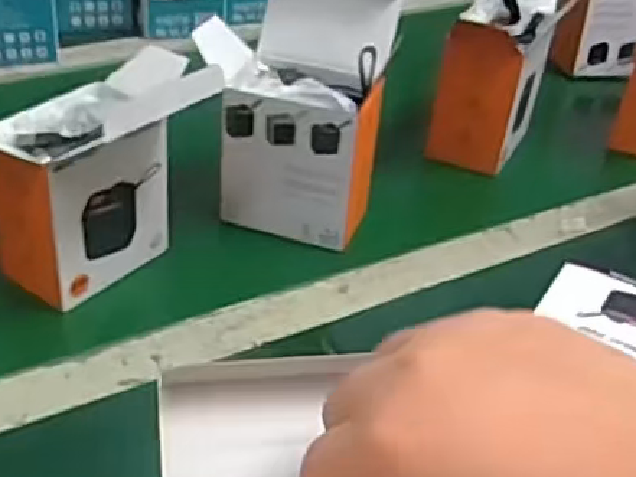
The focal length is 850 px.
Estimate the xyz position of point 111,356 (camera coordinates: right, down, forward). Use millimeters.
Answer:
(-124, 71, 500)

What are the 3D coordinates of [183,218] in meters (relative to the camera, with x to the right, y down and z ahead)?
(-0.099, -0.015, 0.623)

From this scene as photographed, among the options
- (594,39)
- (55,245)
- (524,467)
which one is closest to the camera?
(524,467)

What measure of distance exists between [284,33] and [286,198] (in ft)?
0.396

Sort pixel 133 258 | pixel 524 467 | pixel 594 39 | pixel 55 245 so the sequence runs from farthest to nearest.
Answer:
pixel 594 39 → pixel 133 258 → pixel 55 245 → pixel 524 467

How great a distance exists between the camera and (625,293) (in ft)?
1.942

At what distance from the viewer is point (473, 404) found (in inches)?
7.62

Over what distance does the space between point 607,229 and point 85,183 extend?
389mm

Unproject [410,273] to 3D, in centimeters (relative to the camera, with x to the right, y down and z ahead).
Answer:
(6.2, 2.4, 59.0)

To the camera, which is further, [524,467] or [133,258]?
[133,258]

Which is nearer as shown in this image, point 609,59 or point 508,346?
point 508,346

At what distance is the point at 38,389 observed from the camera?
0.470 m

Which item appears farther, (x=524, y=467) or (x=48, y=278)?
(x=48, y=278)

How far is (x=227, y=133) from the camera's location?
0.592 metres

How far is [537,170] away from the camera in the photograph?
0.939 metres

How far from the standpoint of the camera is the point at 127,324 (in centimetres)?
61.4

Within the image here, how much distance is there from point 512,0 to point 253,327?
1.232 feet

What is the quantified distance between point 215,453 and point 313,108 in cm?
33.4

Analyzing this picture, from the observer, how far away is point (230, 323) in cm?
53.1

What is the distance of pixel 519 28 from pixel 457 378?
58.1 cm

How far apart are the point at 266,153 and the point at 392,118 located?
0.208m

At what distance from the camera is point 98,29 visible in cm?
89.4

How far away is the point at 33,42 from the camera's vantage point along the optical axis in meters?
0.805
